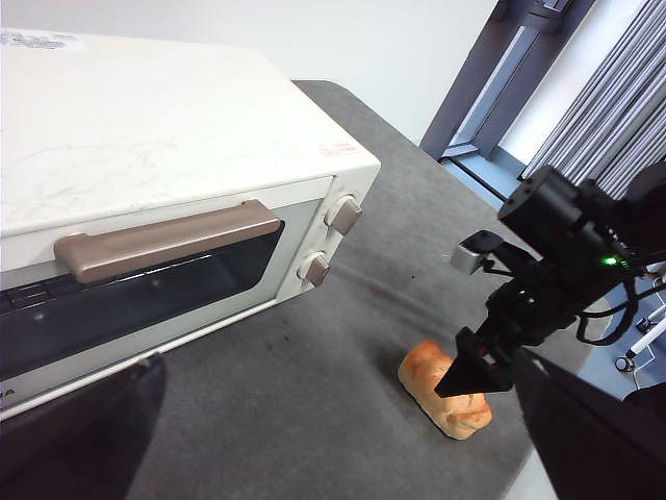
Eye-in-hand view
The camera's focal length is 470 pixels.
Operator: Tell me by how much the surface at (316, 97) is farther from the camera than the golden-orange bread at (421, 373). [centimetres] Number only.
Robot: 54.0
Operator: Which is farther away in this picture, the surface at (35, 125) or the surface at (421, 457)?
Robot: surface at (421, 457)
Operator: Next: the surface at (317, 176) or the surface at (56, 18), which is closer to the camera?
Robot: surface at (317, 176)
Operator: Which is farther from the spot the photo was taken from, the surface at (145, 444) or the surface at (286, 84)?
Robot: surface at (286, 84)
